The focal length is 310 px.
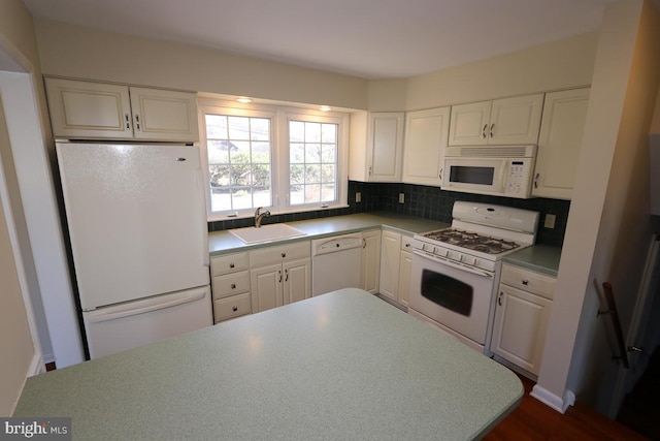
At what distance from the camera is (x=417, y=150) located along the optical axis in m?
3.12

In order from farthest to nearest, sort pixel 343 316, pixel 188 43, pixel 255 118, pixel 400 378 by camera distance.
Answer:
1. pixel 255 118
2. pixel 188 43
3. pixel 343 316
4. pixel 400 378

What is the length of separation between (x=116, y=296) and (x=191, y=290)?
44 cm

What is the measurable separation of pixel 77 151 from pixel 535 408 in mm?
3189

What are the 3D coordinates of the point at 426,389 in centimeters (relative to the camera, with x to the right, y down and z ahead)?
(29, 51, 93)

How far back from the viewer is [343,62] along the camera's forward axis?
2.61 m

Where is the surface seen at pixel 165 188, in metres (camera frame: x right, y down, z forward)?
(-1.06, -0.21, 1.98)

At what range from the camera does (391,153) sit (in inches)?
129

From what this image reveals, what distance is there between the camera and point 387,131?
3.25m

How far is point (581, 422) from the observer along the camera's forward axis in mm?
1889

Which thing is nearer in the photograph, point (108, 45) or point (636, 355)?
point (108, 45)

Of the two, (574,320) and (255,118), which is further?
(255,118)

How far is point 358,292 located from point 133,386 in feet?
3.24

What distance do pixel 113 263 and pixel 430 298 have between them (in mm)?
2413

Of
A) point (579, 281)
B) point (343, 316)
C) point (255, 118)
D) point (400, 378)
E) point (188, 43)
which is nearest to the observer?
point (400, 378)

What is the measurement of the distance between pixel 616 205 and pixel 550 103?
0.84 metres

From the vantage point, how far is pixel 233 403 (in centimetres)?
86

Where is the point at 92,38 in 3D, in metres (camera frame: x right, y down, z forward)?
(-1.49, -1.13, 1.92)

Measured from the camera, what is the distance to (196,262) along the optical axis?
217cm

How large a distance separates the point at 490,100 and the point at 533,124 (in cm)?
41

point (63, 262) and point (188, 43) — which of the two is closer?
point (63, 262)

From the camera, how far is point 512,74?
235cm

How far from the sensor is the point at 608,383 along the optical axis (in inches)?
102
